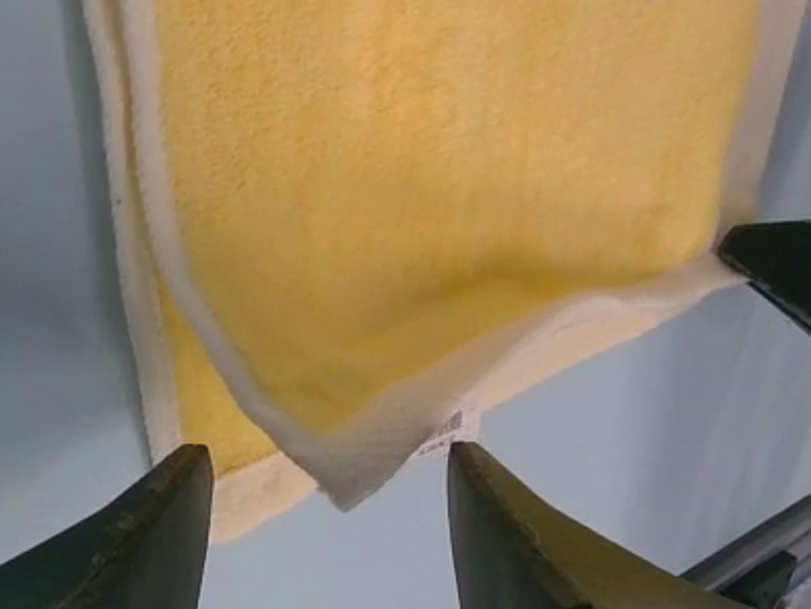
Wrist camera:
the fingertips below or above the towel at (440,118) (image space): below
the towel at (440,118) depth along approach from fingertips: 7.9 centimeters
